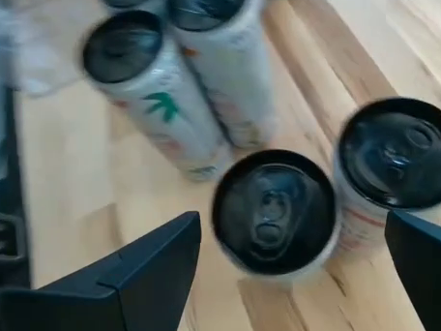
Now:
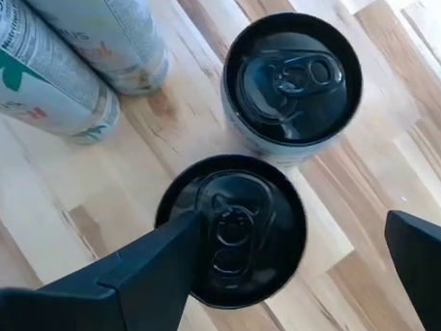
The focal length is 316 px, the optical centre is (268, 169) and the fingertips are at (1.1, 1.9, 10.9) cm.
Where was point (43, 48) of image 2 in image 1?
[192, 98]
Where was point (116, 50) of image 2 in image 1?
[241, 108]
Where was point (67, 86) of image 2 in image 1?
[199, 129]
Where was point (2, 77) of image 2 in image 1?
[162, 113]
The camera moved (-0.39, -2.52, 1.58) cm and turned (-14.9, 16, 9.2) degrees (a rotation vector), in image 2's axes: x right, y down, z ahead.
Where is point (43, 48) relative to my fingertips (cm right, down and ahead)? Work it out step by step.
In image 1: (192, 98)
Lens distortion: small
Corrected for the turn = (192, 98) rotated by (14.9, -16, -9.2) degrees = (54, 13)
Disparity in y = 13 - 48 = -35 px
Pixels from centre = 13 - 169 = -156 px
Depth = (focal length * move down - pixels from centre * move ahead) / disparity = (316 * (-2.52) - (-156) * 1.58) / (-35) = (-796.32 - (-246.48)) / (-35) = -549.84 / (-35) = 15.7 cm
Right of the camera ~ -11.4 cm
Down from the camera ~ -6.1 cm
Offset = (right, down, depth) - fingertips = (-11.4, -6.1, 15.7) - (1.1, 1.9, 10.9) = (-12.5, -8.0, 4.8) cm
Between the fingers? no
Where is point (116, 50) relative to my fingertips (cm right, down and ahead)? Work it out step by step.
In image 1: (241, 108)
Lens distortion: small
Corrected for the turn = (241, 108) rotated by (14.9, -16, -9.2) degrees = (121, 22)
Disparity in y = 22 - 50 = -28 px
Pixels from centre = 22 - 169 = -147 px
Depth = (focal length * move down - pixels from centre * move ahead) / disparity = (316 * (-2.52) - (-147) * 1.58) / (-28) = (-796.32 - (-232.26)) / (-28) = -564.06 / (-28) = 20.1 cm
Right of the camera = (x - centre x) * depth / focal length = (116 - 268) * 20.1 / 316 = -9.7 cm
Down from the camera = (y - centre y) * depth / focal length = (50 - 169) * 20.1 / 316 = -7.6 cm
Offset = (right, down, depth) - fingertips = (-9.7, -7.6, 20.1) - (1.1, 1.9, 10.9) = (-10.8, -9.5, 9.2) cm
Between the fingers? no
